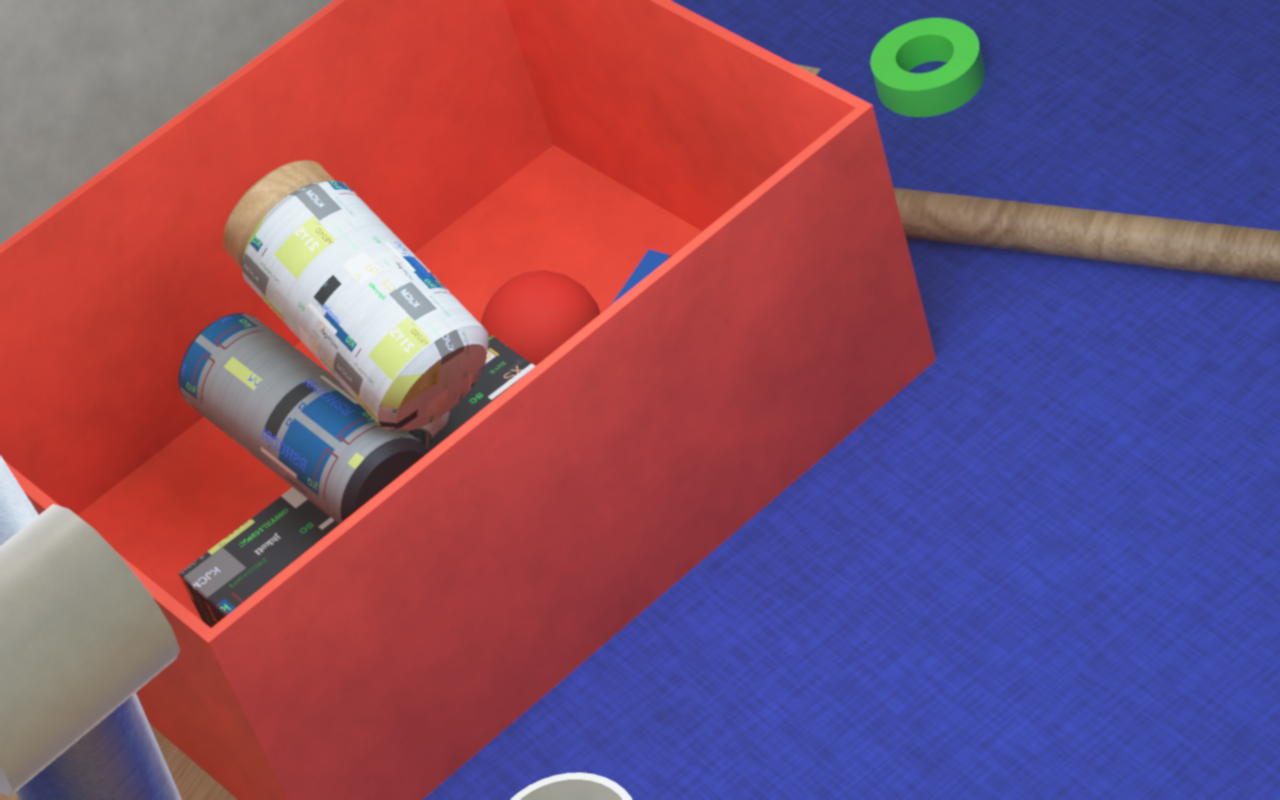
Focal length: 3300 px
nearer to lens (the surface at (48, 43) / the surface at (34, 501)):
The surface at (34, 501)
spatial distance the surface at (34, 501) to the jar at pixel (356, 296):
0.17 m
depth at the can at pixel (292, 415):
1.54 m
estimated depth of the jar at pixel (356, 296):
1.50 m
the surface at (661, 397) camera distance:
1.52 m
